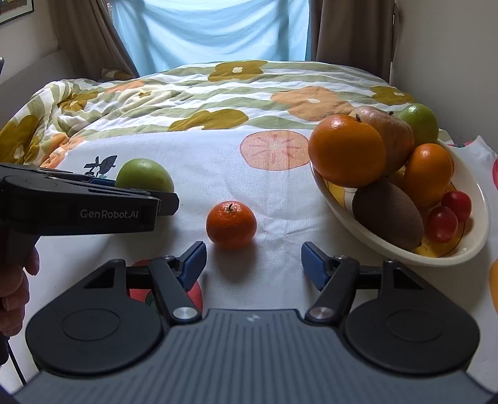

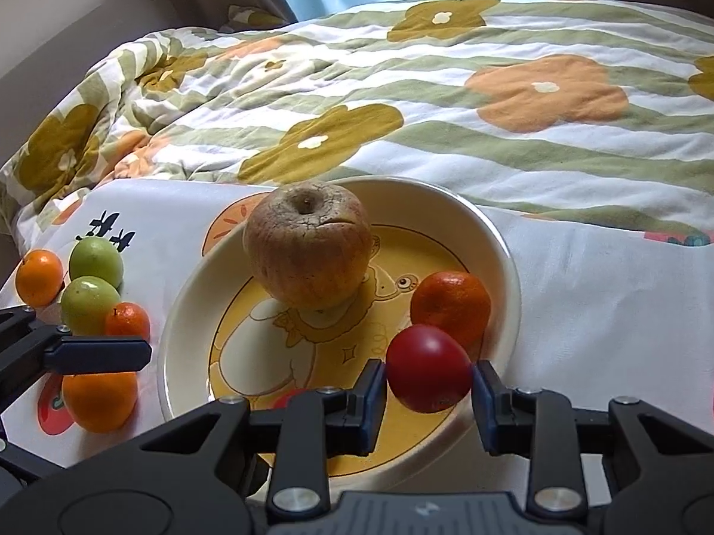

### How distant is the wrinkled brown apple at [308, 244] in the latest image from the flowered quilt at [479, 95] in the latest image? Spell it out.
sixty centimetres

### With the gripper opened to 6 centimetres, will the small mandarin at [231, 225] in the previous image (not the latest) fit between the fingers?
yes

